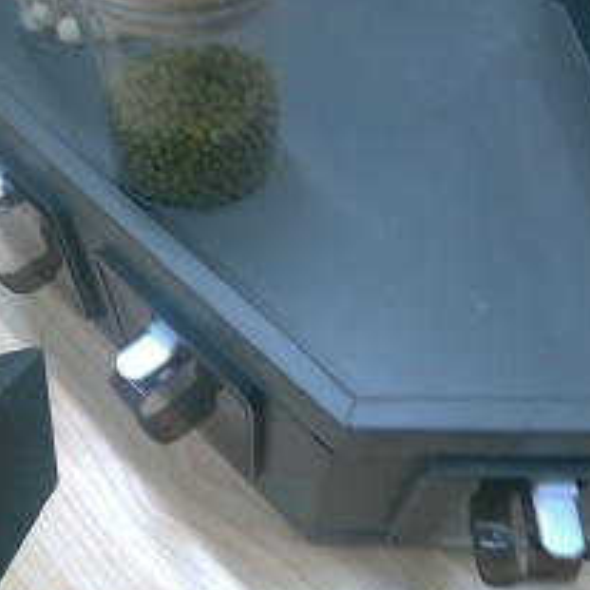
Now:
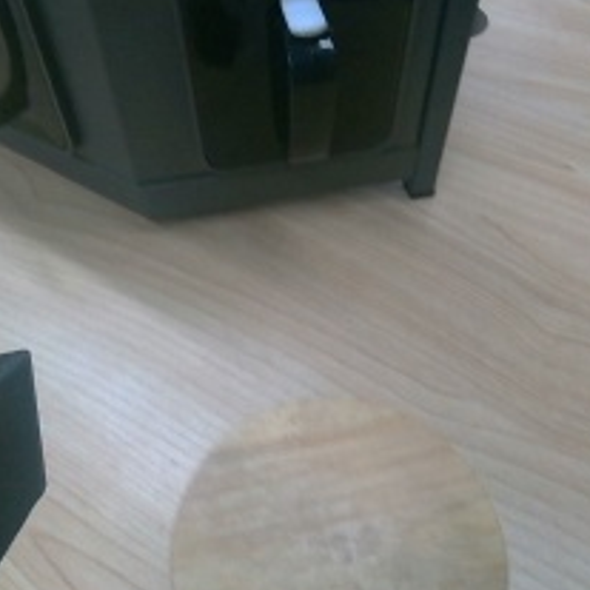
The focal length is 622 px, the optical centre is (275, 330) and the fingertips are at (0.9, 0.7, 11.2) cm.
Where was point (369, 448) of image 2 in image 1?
out of view
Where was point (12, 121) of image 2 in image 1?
[198, 425]
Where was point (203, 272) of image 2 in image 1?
out of view
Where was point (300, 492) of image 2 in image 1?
out of view
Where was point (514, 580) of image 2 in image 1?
out of view
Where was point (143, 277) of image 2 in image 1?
out of view
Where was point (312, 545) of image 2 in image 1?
out of view
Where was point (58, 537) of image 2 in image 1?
out of view
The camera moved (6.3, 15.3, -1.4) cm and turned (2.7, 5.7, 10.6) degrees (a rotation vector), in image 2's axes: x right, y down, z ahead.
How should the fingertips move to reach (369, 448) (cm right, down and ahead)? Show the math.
Match in image 1: out of view, so can't triangulate
Estimated depth ~ 13.0 cm
Right of the camera = (x - centre x) * depth / focal length = (369 - 275) * 13.0 / 622 = 2.0 cm
Down from the camera = (y - centre y) * depth / focal length = (448 - 330) * 13.0 / 622 = 2.5 cm
Offset = (right, down, depth) - fingertips = (2.0, 2.5, 13.0) - (0.9, 0.7, 11.2) = (1.1, 1.8, 1.8) cm
Between the fingers? no
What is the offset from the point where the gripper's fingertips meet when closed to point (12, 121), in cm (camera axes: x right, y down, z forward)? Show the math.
Match in image 1: (198, 425)
Lens distortion: small
Corrected for the turn = (198, 425) rotated by (-2.7, -5.7, -10.6) degrees = (156, 476)
Disparity in y = 476 - 121 = 355 px
Pixels from centre = 476 - 330 = 146 px
Depth = (focal length * move down - pixels from centre * move ahead) / disparity = (622 * 15.3 - 146 * (-1.4)) / 355 = (9516.6 - (-204.4)) / 355 = 9721 / 355 = 27.4 cm
Right of the camera = (x - centre x) * depth / focal length = (12 - 275) * 27.4 / 622 = -11.6 cm
Down from the camera = (y - centre y) * depth / focal length = (121 - 330) * 27.4 / 622 = -9.2 cm
Offset = (right, down, depth) - fingertips = (-11.6, -9.2, 27.4) - (0.9, 0.7, 11.2) = (-12.5, -9.9, 16.2) cm
Between the fingers? no
